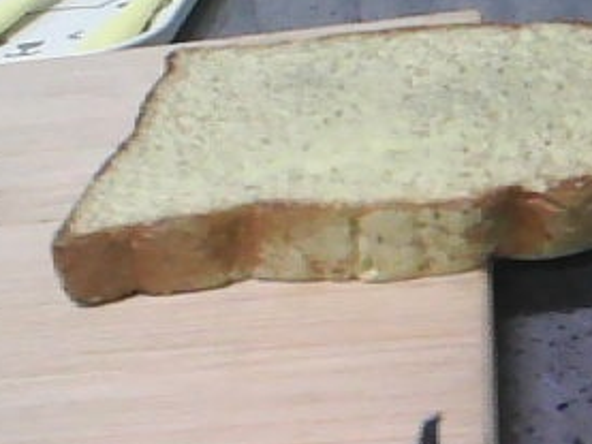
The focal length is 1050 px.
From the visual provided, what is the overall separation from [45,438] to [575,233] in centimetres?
12.0

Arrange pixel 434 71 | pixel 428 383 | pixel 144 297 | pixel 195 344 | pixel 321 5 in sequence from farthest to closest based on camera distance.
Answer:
pixel 321 5 → pixel 434 71 → pixel 144 297 → pixel 195 344 → pixel 428 383

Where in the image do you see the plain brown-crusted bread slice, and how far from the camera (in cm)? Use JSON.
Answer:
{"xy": [377, 161], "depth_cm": 25.2}

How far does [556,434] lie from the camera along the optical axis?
0.21 m

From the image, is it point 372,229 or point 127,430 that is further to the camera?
point 372,229

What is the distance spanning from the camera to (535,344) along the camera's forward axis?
23.4cm

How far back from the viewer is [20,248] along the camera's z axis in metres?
0.28

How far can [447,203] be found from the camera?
228 millimetres

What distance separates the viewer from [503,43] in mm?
303

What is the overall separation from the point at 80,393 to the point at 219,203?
5.3 centimetres

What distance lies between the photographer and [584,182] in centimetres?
22.7

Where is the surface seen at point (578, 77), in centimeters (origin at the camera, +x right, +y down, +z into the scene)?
(7.4, -3.8, 27.5)

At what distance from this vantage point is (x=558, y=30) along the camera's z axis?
11.94 inches

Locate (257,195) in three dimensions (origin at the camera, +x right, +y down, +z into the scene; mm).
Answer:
(-9, -6, 246)

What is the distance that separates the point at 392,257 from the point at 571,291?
1.88 inches

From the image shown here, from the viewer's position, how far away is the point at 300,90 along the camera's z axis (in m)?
0.30

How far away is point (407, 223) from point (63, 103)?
0.576 feet
